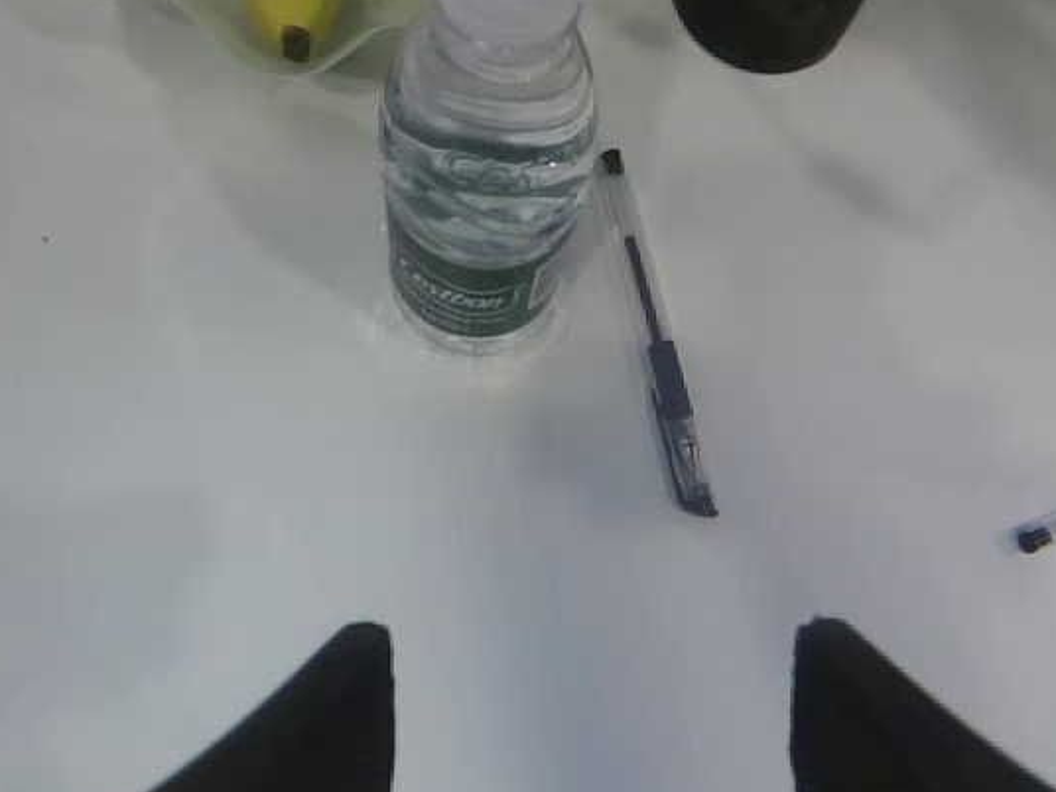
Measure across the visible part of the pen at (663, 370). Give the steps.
Real size ≈ 14.9 cm
Edge pixels: (611, 151), (698, 515)
Size in pixels = sqrt((698 - 611)^2 + (515 - 151)^2) = 374 px
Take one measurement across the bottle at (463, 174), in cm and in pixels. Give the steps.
Real size ≈ 5.8 cm
Edge pixels: (383, 174), (592, 174)
Size in pixels = 592 - 383 = 209 px
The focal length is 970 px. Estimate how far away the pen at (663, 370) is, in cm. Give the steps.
Depth = focal length * real size / size in pixels = 970 * 14.9 / 374 = 38.6 cm
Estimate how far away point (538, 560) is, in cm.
33.7
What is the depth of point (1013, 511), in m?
0.370
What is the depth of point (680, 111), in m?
0.400
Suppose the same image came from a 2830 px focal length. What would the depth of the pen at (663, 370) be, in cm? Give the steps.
Depth = focal length * real size / size in pixels = 2830 * 14.9 / 374 = 112.7 cm
